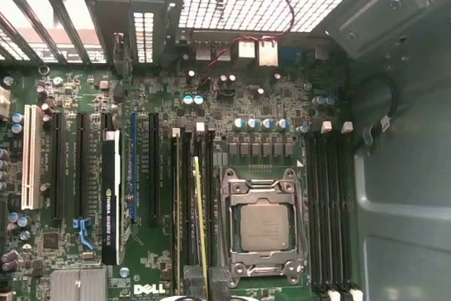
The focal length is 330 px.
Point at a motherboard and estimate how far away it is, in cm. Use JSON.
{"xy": [102, 178], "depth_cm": 21.6}
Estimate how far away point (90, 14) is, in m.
0.203
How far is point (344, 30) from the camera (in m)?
0.249
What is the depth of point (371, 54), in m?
0.253
